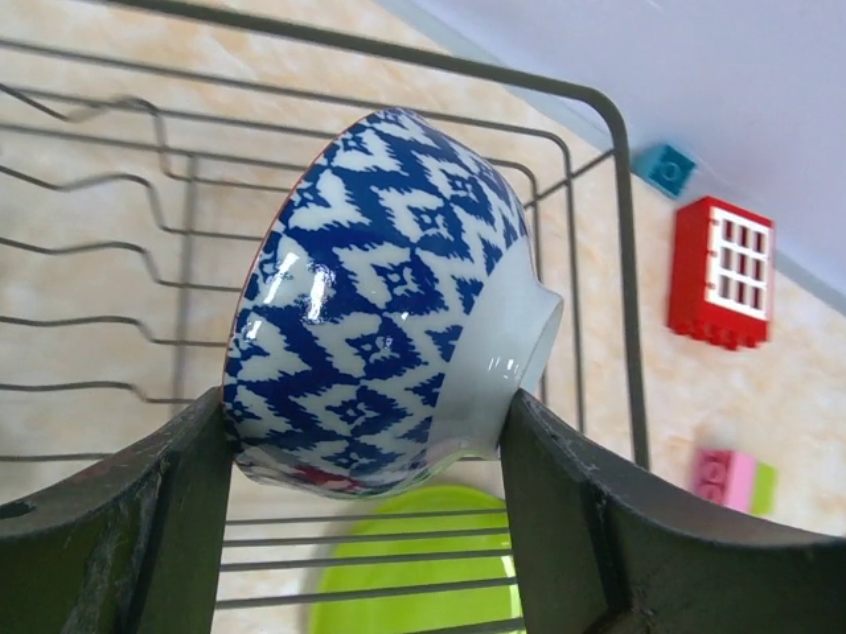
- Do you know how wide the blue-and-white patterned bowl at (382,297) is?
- 2.5 inches.
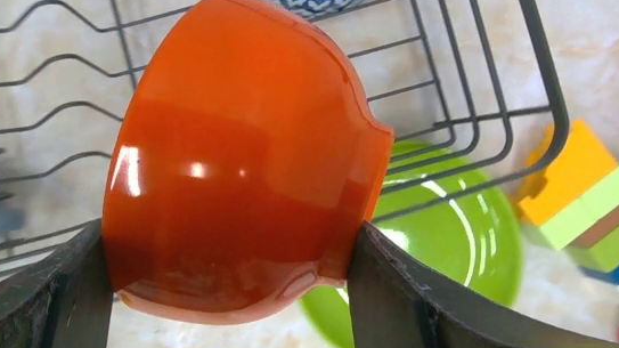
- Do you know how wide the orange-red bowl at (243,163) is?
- 2.8 inches.
